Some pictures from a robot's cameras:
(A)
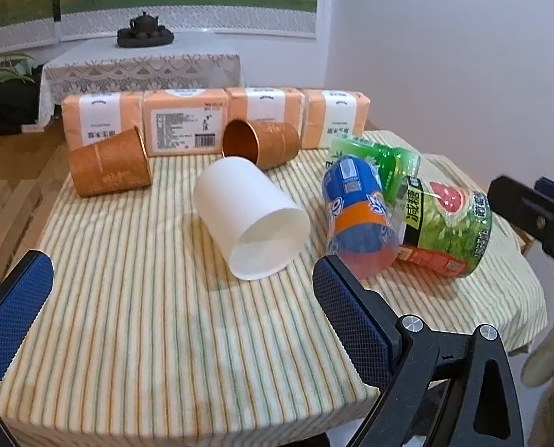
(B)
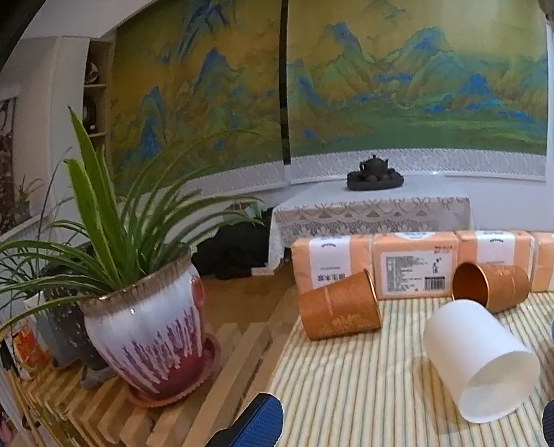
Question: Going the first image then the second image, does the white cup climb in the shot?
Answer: No.

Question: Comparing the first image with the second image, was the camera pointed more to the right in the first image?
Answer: Yes.

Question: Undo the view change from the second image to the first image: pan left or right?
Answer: Left.

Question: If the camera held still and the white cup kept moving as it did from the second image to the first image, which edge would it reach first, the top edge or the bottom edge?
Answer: The top edge.

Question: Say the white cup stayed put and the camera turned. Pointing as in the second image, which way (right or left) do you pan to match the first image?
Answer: Right.

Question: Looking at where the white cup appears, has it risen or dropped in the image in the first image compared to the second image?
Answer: Risen.

